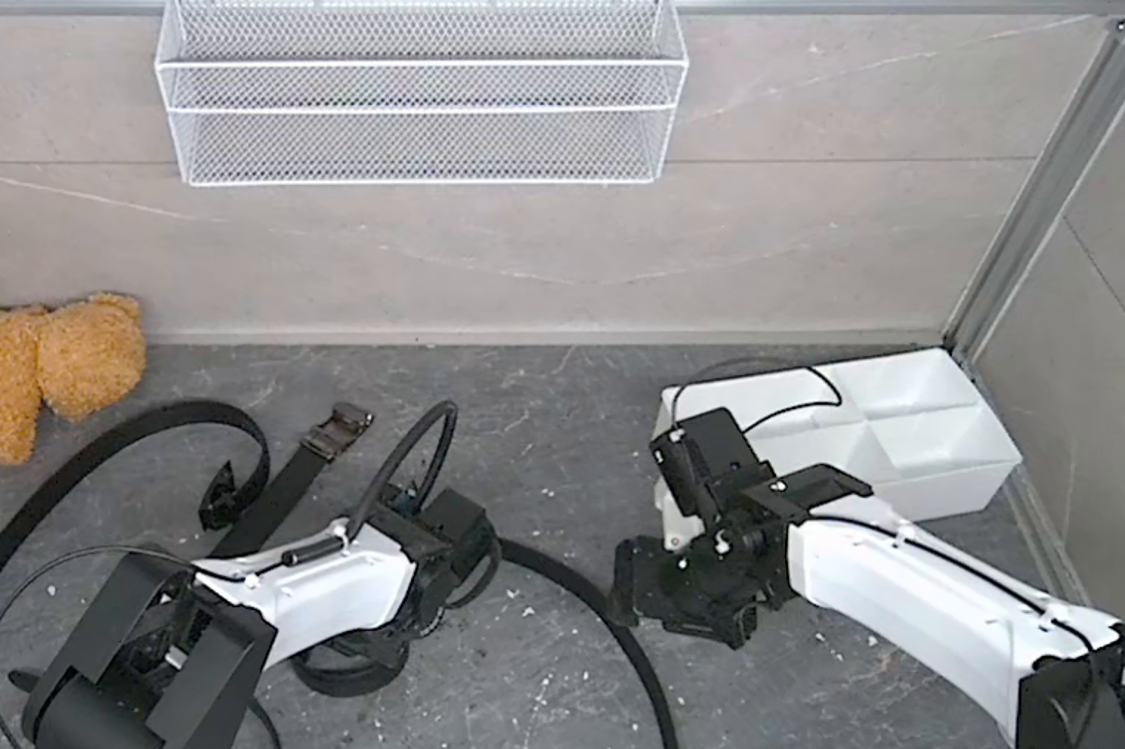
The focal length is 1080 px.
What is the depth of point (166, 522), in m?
1.081
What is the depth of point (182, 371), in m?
1.212
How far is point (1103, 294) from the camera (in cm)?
104.9
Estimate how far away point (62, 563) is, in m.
0.540
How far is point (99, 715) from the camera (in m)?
0.549
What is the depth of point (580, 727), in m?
0.943
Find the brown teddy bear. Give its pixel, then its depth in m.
(73, 358), 1.081 m
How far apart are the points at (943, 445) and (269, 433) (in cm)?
70.4
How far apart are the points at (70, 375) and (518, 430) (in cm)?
46.6
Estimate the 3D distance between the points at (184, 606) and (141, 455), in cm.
57.6
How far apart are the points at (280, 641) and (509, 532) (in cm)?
54.7
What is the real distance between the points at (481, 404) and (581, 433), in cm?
11.3
